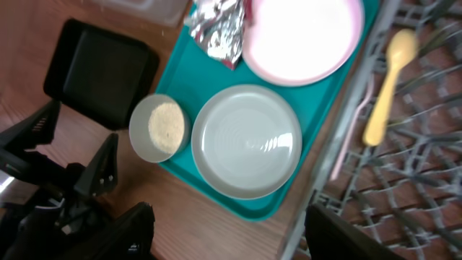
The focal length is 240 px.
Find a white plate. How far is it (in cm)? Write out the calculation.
Position in the image: (246, 137)
Edges: (206, 181), (286, 101)
Size in pixels = √((286 − 206)² + (181 − 101)²) = 113 px
Physical size ≈ 18.9 cm
Distance = focal length × physical size / size in pixels = 240 × 18.9 / 113 = 40.1 cm
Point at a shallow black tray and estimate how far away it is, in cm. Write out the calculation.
Position in the image: (103, 67)
Edges: (86, 116), (115, 33)
Size in pixels = √((115 − 86)² + (116 − 33)²) = 88 px
Physical size ≈ 19.5 cm
Distance = focal length × physical size / size in pixels = 240 × 19.5 / 88 = 53.2 cm
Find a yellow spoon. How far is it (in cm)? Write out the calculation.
Position in the image: (403, 46)
Edges: (365, 144), (410, 29)
Size in pixels = √((410 − 365)² + (144 − 29)²) = 123 px
Physical size ≈ 15.6 cm
Distance = focal length × physical size / size in pixels = 240 × 15.6 / 123 = 30.4 cm
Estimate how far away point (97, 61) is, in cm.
54.2
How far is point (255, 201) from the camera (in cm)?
39.2
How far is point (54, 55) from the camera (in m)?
0.54
